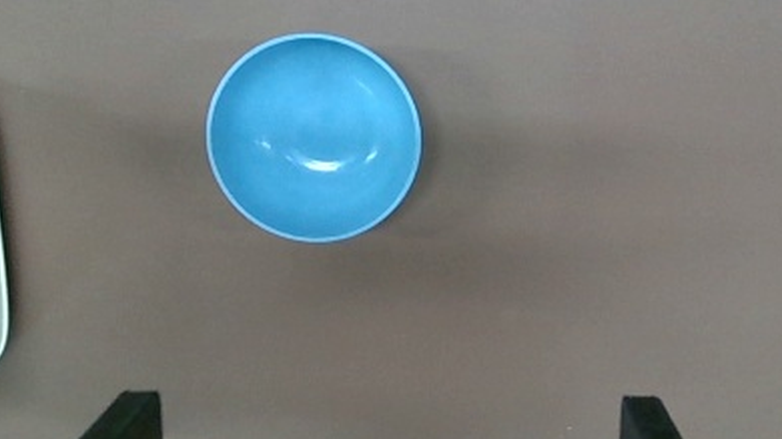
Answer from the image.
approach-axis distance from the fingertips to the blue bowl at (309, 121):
37.2 cm.
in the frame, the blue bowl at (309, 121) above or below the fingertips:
Above.
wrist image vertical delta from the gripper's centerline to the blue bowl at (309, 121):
Up by 2.8 cm.
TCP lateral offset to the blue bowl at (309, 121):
Left by 8.2 cm.
